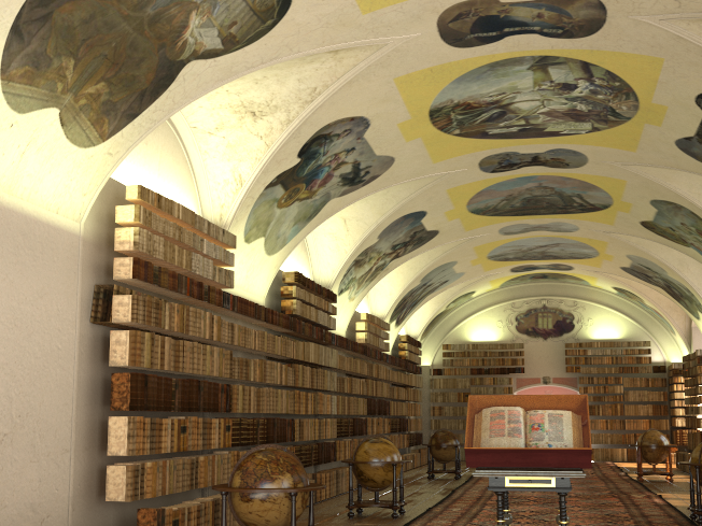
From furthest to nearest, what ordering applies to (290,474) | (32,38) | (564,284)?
(564,284) → (290,474) → (32,38)

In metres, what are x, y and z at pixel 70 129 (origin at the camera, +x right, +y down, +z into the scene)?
(-3.26, -1.55, 11.14)

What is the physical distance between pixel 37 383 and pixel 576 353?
30.9m

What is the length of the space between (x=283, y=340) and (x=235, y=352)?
4.76ft

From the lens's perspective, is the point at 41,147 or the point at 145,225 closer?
the point at 41,147

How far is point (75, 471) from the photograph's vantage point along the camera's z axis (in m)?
11.9

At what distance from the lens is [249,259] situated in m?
18.2

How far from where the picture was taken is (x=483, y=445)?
9.58 meters

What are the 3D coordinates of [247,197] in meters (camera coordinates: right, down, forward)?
(-1.80, -1.13, 16.52)

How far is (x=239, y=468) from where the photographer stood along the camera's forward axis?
10523mm

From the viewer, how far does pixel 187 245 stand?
14.2 meters

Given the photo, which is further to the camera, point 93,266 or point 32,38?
point 93,266

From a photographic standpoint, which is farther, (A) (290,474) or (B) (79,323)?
(B) (79,323)

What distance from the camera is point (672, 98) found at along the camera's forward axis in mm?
16225

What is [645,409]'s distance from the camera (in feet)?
125

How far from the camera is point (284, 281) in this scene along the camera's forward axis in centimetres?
2020

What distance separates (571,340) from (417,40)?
2767 centimetres

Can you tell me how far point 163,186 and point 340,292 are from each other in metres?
10.8

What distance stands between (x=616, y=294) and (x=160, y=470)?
99.0 ft

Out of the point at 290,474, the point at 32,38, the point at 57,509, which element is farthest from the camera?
the point at 57,509

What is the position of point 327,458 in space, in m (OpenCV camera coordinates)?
(-0.54, 4.60, 22.32)

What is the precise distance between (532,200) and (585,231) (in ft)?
14.3

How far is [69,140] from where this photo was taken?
11225 mm
